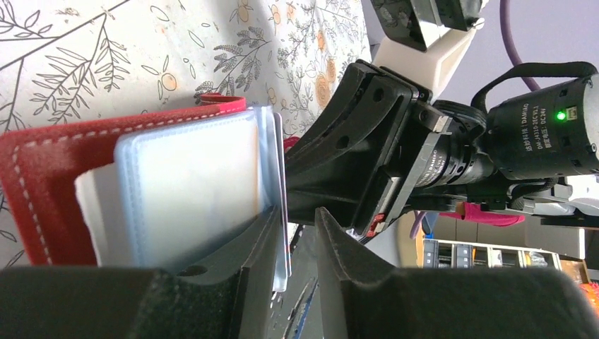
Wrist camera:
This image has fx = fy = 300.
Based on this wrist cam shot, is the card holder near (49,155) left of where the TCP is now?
Yes.

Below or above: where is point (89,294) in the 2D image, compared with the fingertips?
Below.

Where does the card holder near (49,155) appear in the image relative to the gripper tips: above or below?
Above.

